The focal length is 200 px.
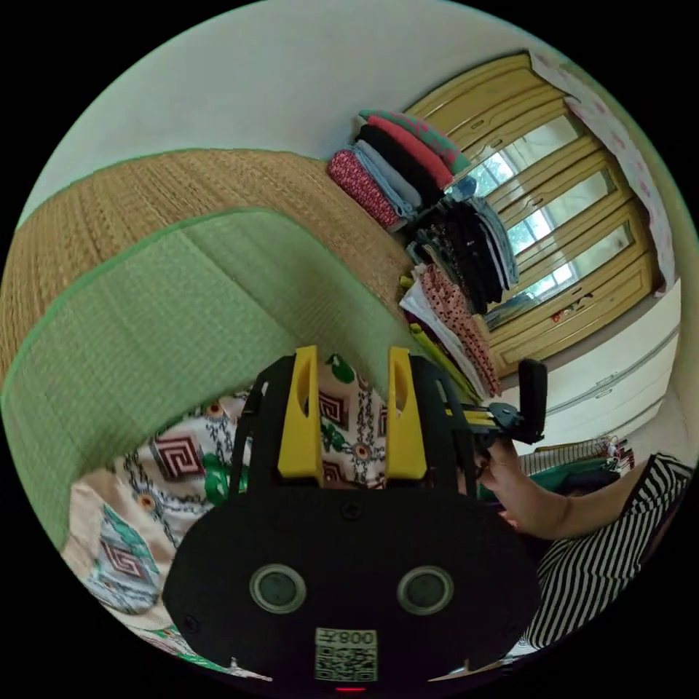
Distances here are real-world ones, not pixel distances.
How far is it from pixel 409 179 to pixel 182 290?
2.969ft

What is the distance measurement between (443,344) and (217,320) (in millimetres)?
512

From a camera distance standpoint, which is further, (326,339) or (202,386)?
(326,339)

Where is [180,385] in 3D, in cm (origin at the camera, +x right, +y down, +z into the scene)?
(-17.6, 2.9, 16.3)

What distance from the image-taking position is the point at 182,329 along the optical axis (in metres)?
0.180

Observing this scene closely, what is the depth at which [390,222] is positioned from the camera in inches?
28.23

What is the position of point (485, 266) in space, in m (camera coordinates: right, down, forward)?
(0.574, -0.390, 0.727)

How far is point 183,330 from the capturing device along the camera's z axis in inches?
7.07

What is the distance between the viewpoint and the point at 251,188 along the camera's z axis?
1.114 feet

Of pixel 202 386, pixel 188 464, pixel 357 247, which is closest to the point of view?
pixel 188 464

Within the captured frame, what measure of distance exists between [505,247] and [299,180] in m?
0.851

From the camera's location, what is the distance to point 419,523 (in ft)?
0.140

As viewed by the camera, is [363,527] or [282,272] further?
[282,272]

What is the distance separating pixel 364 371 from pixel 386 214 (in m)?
0.701

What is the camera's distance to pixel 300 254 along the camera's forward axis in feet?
1.161

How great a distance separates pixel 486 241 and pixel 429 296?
0.490 meters

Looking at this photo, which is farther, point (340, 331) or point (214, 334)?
point (340, 331)

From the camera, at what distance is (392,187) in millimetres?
656

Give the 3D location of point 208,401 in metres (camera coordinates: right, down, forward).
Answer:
(-0.149, 0.046, 0.178)

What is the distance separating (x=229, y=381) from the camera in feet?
0.657

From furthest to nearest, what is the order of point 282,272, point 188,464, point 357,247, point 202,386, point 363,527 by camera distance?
point 357,247 > point 282,272 > point 202,386 > point 188,464 > point 363,527

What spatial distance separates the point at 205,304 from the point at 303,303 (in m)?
0.150

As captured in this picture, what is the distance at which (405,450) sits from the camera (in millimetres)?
68
